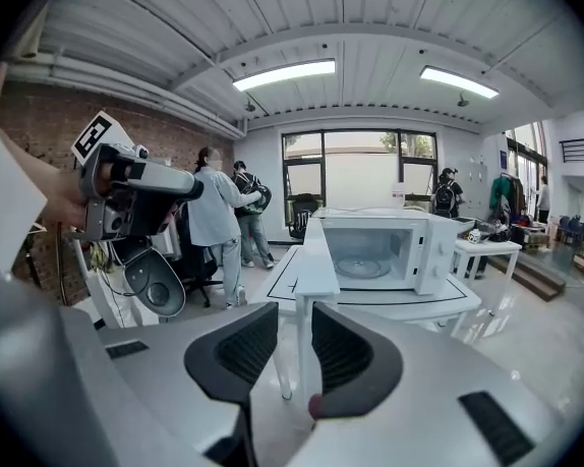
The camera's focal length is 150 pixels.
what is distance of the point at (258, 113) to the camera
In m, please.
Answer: Approximately 2.68 m
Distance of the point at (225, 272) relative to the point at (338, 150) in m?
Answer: Approximately 3.21 m
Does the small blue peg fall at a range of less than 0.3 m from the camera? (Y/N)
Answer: This image doesn't seem to have a small blue peg in it.
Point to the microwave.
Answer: (380, 250)
